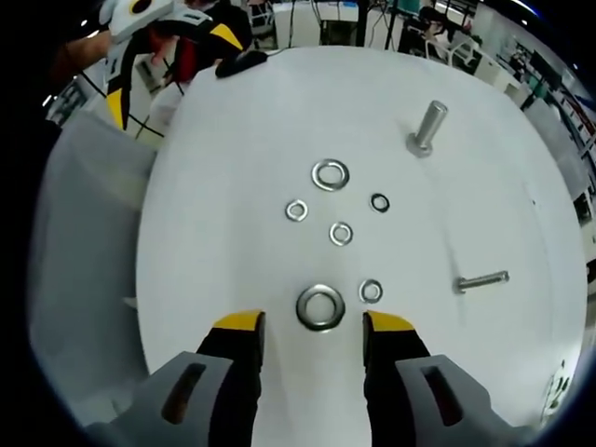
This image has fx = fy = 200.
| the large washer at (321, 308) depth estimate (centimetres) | 13 |
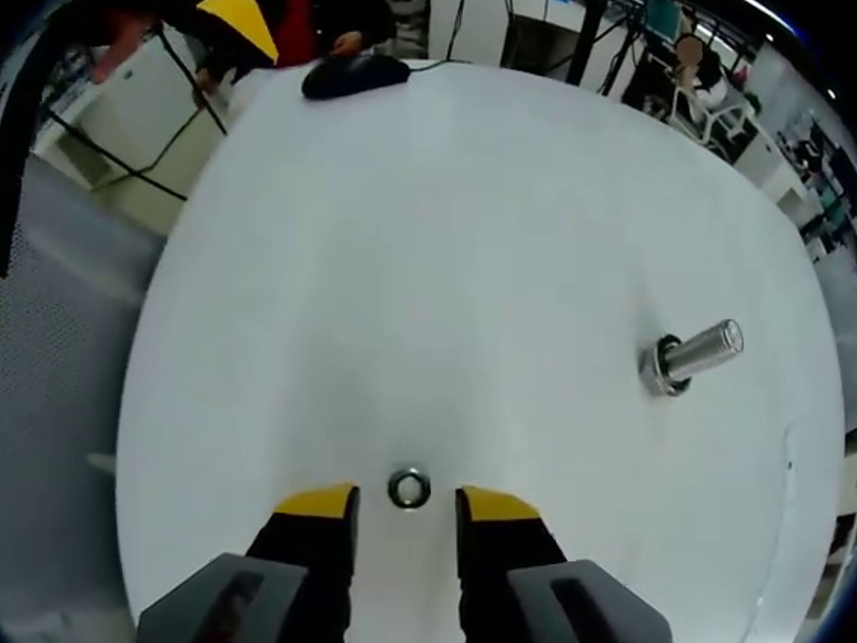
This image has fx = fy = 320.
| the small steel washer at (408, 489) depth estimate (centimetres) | 13 |
